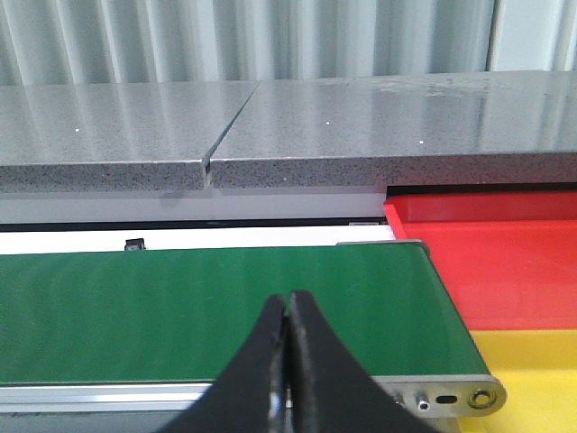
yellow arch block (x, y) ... not in the image
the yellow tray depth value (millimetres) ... 336
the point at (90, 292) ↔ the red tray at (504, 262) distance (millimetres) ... 403
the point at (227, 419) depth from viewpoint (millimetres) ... 63
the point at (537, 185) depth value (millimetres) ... 541
